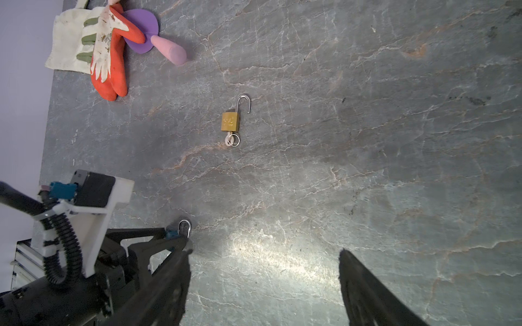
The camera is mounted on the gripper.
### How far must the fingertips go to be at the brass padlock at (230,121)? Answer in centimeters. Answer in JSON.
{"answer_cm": 18.8}

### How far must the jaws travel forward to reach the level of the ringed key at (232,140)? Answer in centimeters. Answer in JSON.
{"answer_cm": 17.5}

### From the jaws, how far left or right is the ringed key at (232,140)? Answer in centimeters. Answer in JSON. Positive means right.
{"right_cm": -4.1}

